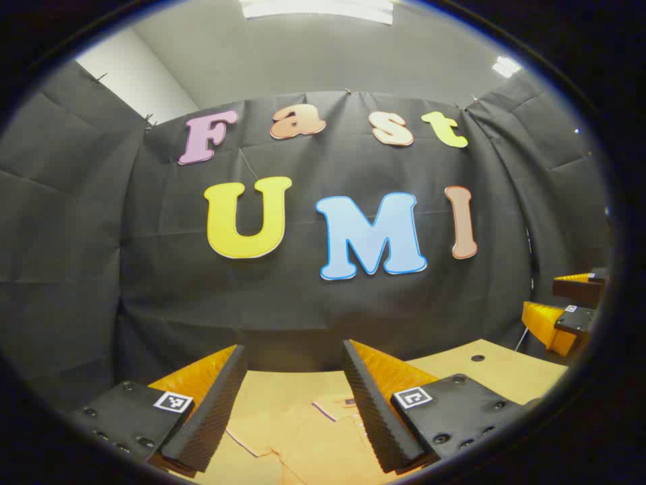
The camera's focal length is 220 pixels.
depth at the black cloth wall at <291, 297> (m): 0.681
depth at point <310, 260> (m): 0.705
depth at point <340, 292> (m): 0.685
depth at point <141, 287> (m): 0.648
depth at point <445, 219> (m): 0.744
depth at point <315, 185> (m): 0.747
